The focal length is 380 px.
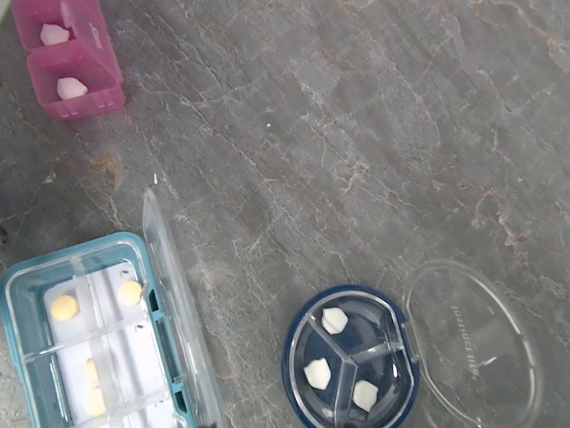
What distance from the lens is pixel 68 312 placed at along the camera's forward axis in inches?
6.87

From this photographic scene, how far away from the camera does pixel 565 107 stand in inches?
10.92

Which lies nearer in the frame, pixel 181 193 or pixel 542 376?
pixel 181 193

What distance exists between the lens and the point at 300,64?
0.784ft

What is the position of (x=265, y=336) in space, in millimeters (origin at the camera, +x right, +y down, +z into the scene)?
(-11, 62, 202)

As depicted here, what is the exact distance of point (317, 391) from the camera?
19.4cm

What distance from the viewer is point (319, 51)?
0.800 ft

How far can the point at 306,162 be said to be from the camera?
22.7 centimetres

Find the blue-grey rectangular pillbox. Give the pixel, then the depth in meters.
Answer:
(97, 382), 0.174 meters

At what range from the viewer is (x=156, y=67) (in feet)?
0.72

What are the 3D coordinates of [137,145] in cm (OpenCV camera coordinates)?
(-8.2, -3.5, 20.8)

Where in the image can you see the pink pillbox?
(64, 27)

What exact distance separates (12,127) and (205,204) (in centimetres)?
10.7

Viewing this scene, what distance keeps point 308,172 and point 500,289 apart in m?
0.14

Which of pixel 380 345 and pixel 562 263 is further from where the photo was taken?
pixel 562 263

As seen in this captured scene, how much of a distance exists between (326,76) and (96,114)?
5.40 inches

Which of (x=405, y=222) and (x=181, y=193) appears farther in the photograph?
(x=405, y=222)

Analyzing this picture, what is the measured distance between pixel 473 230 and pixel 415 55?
0.11 metres

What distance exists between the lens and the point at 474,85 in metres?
0.26

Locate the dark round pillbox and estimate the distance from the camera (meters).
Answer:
[353,365], 0.202 meters
